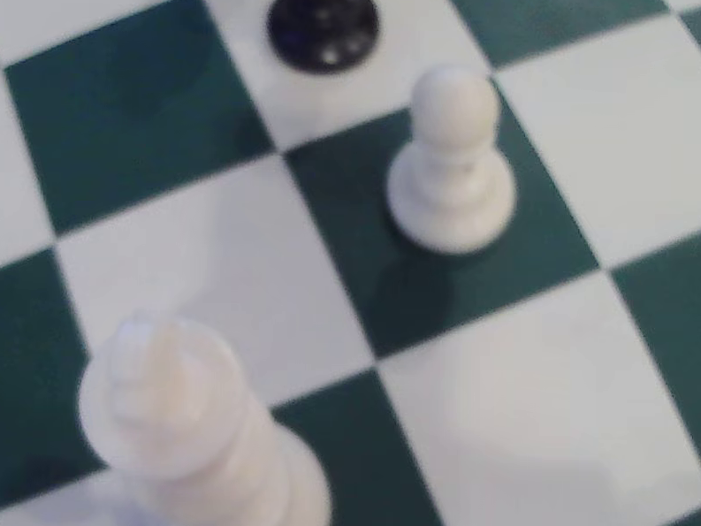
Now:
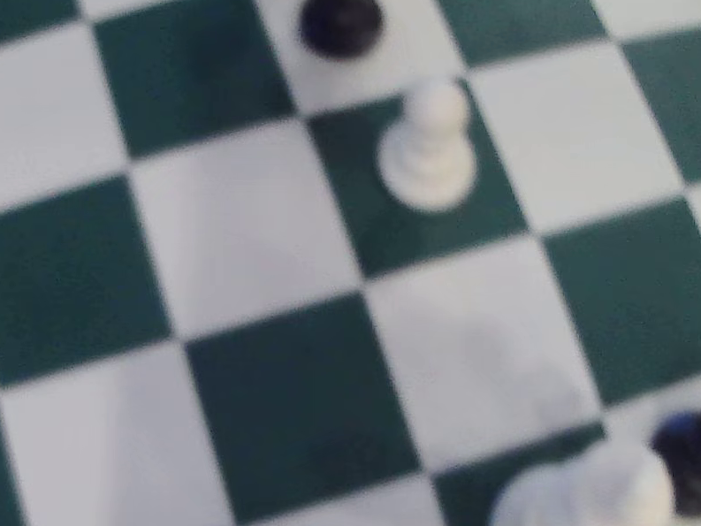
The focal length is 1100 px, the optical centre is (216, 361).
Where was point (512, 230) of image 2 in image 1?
[572, 264]
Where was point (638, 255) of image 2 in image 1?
out of view
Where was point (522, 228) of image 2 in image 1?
[586, 260]
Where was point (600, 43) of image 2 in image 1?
[657, 17]
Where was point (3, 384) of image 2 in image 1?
out of view
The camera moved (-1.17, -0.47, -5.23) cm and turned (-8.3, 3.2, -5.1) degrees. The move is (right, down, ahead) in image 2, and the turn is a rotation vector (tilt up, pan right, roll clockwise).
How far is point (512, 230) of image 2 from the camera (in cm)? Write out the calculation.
Match in image 1: (572, 264)
Lens distortion: too large to triangulate
Estimated depth ≈ 18.5 cm
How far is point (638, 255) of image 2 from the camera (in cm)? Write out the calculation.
Match in image 1: out of view, so can't triangulate
Estimated depth ≈ 18.2 cm
